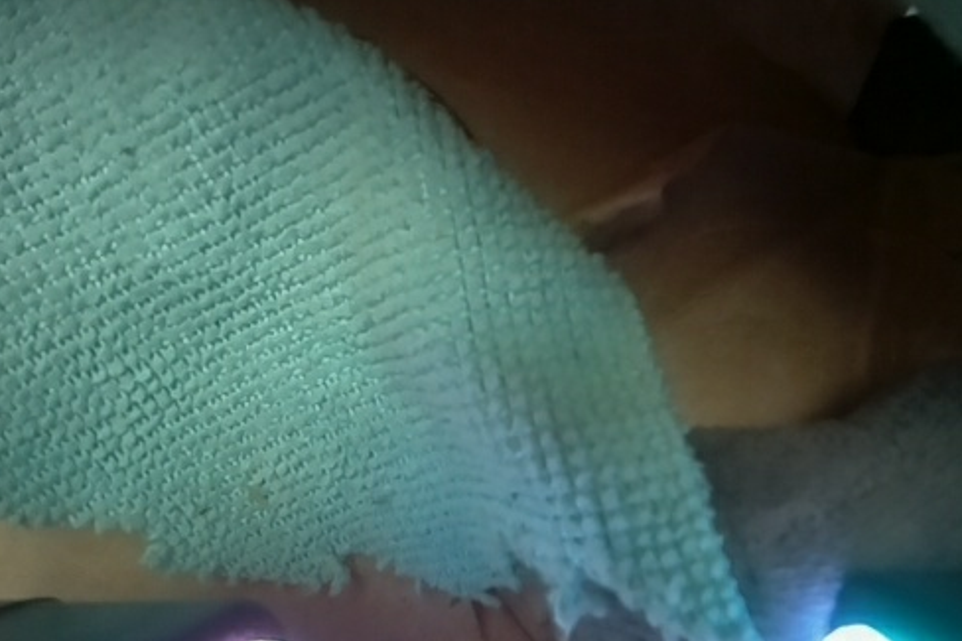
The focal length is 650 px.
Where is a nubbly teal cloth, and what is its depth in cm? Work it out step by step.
Pixel: (247, 308)
Edge pixels: (295, 581), (387, 68)
Span in pixels = √((387 − 295)² + (581 − 68)²) = 521 px
Real span ≈ 6.4 cm
Depth = focal length × real span ÷ span in pixels = 650 × 6.4 ÷ 521 = 8.0 cm
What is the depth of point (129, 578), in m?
0.088
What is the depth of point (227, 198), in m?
0.068
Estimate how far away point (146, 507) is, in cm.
7.7
